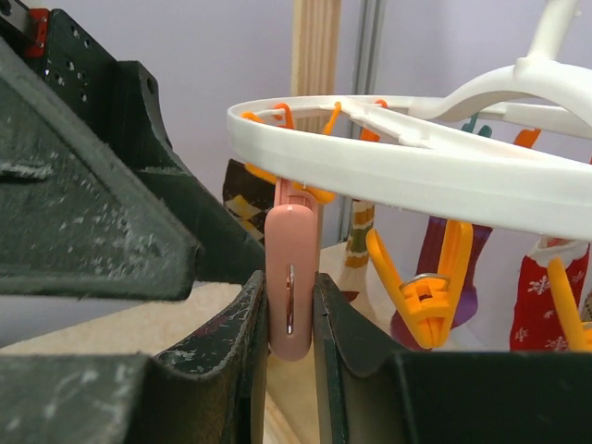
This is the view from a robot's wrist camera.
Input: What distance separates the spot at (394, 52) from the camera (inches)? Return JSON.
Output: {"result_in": 26.5}
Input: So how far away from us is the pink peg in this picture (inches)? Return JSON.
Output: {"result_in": 4.7}
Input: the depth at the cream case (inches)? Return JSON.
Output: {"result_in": null}
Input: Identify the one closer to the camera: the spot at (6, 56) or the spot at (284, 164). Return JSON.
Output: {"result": "spot at (6, 56)"}
